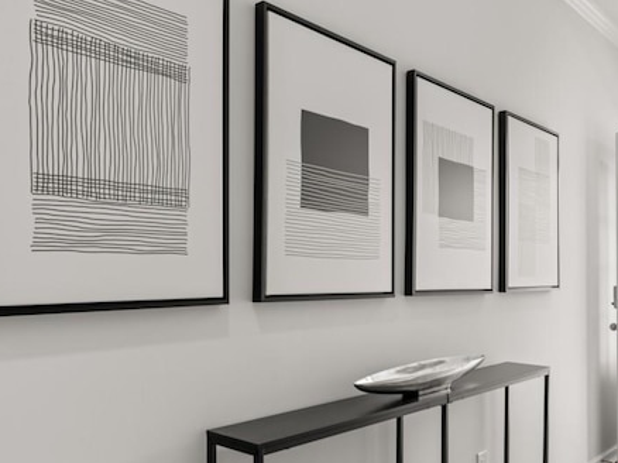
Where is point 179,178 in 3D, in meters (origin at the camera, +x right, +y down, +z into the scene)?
(-0.30, -0.12, 1.53)

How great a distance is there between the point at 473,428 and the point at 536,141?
4.59 ft

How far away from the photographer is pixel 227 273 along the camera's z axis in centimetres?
162

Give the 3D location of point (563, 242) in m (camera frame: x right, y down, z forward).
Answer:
(1.36, 0.05, 3.26)

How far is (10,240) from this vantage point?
1255 millimetres

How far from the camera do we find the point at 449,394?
1964mm

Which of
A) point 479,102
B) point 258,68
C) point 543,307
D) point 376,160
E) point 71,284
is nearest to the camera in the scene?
point 71,284

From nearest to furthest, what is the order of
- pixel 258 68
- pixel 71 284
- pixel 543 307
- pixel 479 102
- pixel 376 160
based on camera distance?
pixel 71 284 < pixel 258 68 < pixel 376 160 < pixel 479 102 < pixel 543 307

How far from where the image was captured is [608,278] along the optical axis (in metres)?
3.82

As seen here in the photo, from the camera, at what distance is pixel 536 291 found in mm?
2988

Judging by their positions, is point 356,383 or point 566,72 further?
point 566,72

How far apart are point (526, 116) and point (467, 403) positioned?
1.41 m

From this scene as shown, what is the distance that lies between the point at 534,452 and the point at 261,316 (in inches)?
74.5

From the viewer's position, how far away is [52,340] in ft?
4.36

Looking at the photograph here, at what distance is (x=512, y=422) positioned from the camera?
2.76 m

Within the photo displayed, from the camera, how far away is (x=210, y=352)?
161 cm

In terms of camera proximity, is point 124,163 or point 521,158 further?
point 521,158

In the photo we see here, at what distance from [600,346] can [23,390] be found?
333cm

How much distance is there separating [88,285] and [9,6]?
55 centimetres

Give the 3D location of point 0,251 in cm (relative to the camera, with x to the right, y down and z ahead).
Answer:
(-58, 4, 124)

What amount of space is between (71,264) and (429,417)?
1472 millimetres

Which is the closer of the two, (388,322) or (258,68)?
(258,68)

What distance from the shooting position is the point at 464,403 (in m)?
2.48
